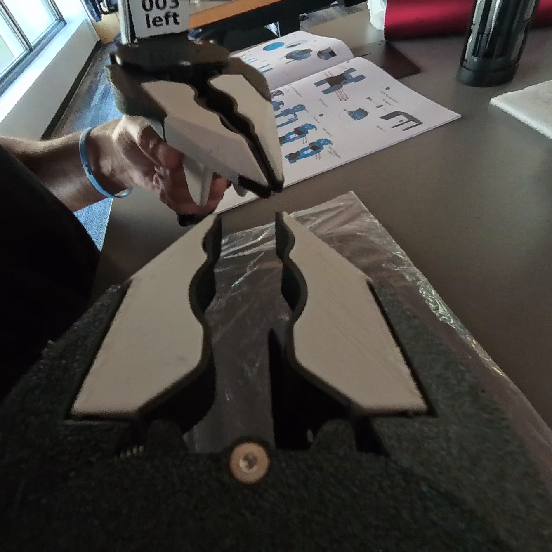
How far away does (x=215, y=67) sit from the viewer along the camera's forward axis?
0.641 ft

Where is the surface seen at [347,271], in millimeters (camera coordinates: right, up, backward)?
(21, 2, -100)

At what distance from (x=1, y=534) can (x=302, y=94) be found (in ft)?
1.557

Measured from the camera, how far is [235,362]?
0.739 ft

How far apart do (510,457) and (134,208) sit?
365 millimetres

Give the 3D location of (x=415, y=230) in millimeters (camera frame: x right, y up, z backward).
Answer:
(107, 37, -265)

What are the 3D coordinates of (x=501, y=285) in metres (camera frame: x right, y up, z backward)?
(0.144, -0.004, -0.227)

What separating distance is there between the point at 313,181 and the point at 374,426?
28.7 cm

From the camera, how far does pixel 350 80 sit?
1.384 feet

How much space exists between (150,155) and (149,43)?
2.80 inches

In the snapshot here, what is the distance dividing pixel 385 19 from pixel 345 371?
55.4 cm

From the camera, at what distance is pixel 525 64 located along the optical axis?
379 millimetres

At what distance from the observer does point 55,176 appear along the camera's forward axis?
11.57 inches

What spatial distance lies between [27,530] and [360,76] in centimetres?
50.2

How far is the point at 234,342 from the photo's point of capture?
0.234 m

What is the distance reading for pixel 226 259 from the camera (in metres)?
0.282

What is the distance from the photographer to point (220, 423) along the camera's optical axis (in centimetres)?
20.4

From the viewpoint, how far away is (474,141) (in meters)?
0.315
